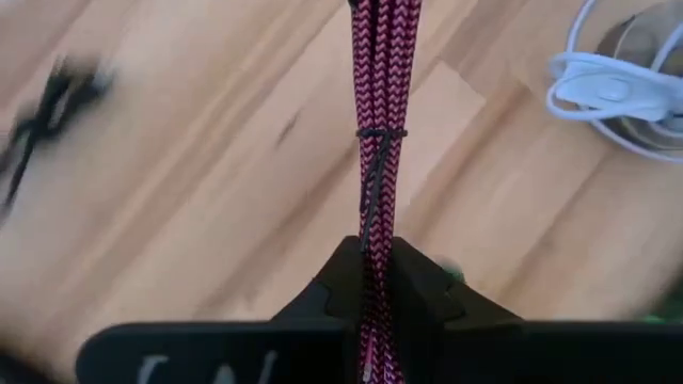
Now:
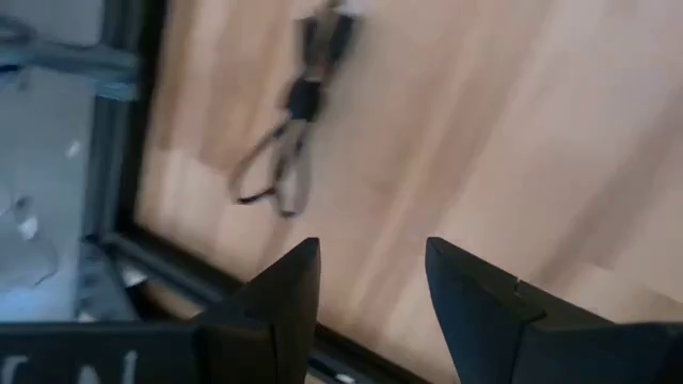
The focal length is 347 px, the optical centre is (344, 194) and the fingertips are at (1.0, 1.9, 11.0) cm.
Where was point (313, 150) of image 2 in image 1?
[35, 169]
